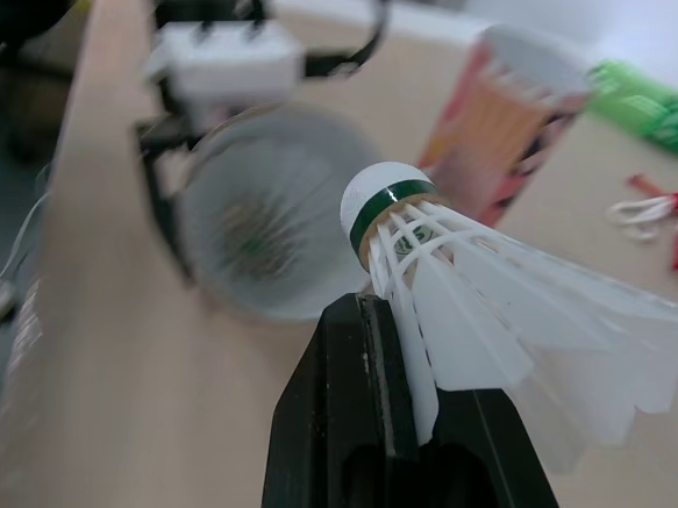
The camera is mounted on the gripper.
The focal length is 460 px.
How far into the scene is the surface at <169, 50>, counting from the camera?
18.4 cm
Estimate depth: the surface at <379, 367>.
6.4 cm
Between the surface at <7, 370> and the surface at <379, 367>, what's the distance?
22.5 cm
